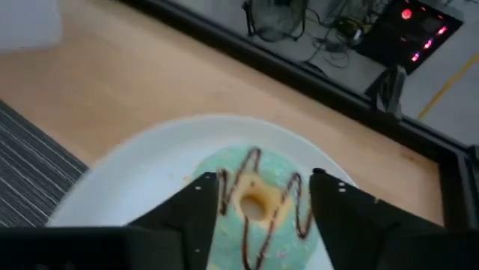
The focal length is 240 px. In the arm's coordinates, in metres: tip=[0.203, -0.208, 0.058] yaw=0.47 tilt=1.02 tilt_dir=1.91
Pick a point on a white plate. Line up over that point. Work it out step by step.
White plate: pixel (143, 169)
Going straight down, the gripper lands at: (244, 209)
Offset right in the image: about -0.063 m
Offset up in the image: about 0.025 m
Image right, in the arm's axes = (cos(yaw), sin(yaw)) = (cos(0.47), sin(0.47)) = (0.892, 0.453)
Image up, in the arm's axes = (-sin(yaw), cos(yaw)) = (-0.453, 0.892)
Move = offset right * image right + offset up * image up = -0.063 * (0.892, 0.453) + 0.025 * (-0.453, 0.892) = (-0.068, -0.006) m
Target = tip + move = (0.203, -0.208) + (-0.068, -0.006) = (0.135, -0.214) m
Length of the move = sqrt((-0.068)^2 + (-0.006)^2) = 0.068 m
Lined up already (within 0.02 m)? 0.068 >= 0.02, so no
